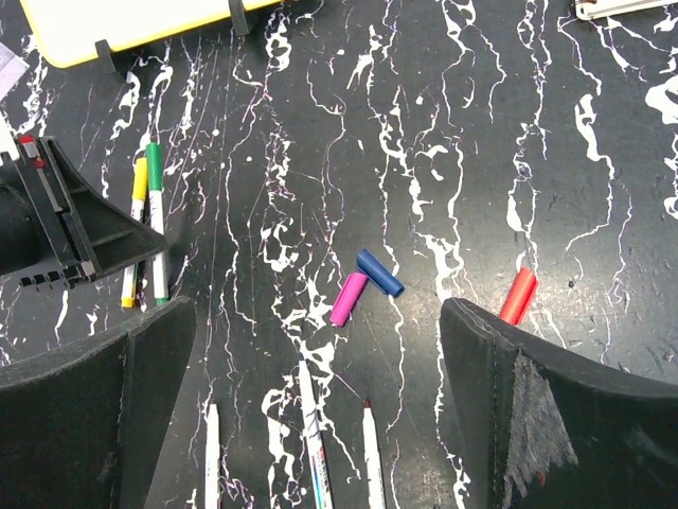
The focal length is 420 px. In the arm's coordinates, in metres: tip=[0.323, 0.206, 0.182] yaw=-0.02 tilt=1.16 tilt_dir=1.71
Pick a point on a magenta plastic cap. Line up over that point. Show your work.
Magenta plastic cap: at (356, 280)
Going straight down, the gripper lands at: (397, 336)
Offset right in the picture ≈ -0.028 m
Offset up in the picture ≈ 0.040 m
Picture right, in the arm's axes = (cos(yaw), sin(yaw)) = (cos(-0.02), sin(-0.02)) = (1.000, -0.020)
Picture up, in the arm's axes = (-sin(yaw), cos(yaw)) = (0.020, 1.000)
Move = offset right · picture right + offset up · picture up = -0.028 · (1.000, -0.020) + 0.040 · (0.020, 1.000) = (-0.027, 0.041) m
Target = tip + move = (0.323, 0.206) + (-0.027, 0.041) = (0.296, 0.247) m
Distance to move = √((-0.027)² + 0.041²) = 0.049 m
Already lined up (within 0.02 m)? 0.049 ≥ 0.02, so no
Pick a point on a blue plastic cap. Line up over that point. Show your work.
Blue plastic cap: at (375, 270)
Going straight down, the gripper lands at: (397, 336)
Offset right in the picture ≈ -0.013 m
Offset up in the picture ≈ 0.047 m
Picture right, in the arm's axes = (cos(yaw), sin(yaw)) = (cos(-0.02), sin(-0.02)) = (1.000, -0.020)
Picture up, in the arm's axes = (-sin(yaw), cos(yaw)) = (0.020, 1.000)
Move = offset right · picture right + offset up · picture up = -0.013 · (1.000, -0.020) + 0.047 · (0.020, 1.000) = (-0.012, 0.047) m
Target = tip + move = (0.323, 0.206) + (-0.012, 0.047) = (0.311, 0.253) m
Distance to move = √((-0.012)² + 0.047²) = 0.049 m
Already lined up (within 0.02 m)? 0.049 ≥ 0.02, so no
